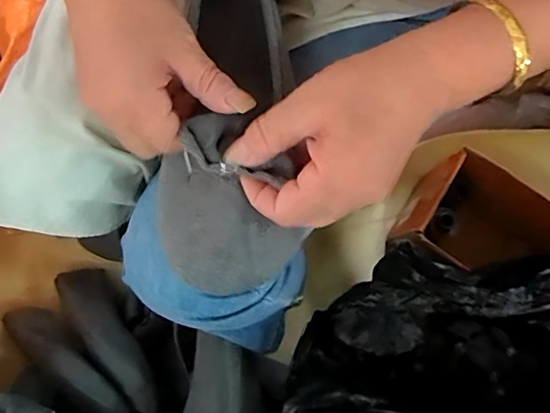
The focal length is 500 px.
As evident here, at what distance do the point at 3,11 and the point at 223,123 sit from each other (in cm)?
48.0

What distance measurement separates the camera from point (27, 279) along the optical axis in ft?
2.413

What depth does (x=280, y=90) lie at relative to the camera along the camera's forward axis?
32.0 centimetres

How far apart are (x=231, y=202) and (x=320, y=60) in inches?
5.98

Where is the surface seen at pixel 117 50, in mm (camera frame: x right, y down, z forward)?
(-85, -84, 253)

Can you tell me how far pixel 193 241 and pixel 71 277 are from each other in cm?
52.2

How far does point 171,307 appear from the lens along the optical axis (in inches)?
13.95

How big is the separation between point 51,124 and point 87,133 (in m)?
0.025

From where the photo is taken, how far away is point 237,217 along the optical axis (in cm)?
29.6

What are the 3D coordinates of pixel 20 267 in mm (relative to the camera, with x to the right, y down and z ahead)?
(-380, 87, 729)

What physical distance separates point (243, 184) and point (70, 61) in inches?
6.32

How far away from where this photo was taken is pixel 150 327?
0.707 metres

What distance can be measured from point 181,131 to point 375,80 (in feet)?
0.370

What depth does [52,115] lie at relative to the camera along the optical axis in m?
0.330

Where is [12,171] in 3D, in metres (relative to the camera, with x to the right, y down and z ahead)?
(-0.187, -0.025, 0.339)

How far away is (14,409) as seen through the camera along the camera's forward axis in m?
0.546

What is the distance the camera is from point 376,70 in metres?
0.255

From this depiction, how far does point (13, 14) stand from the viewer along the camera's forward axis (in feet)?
1.931
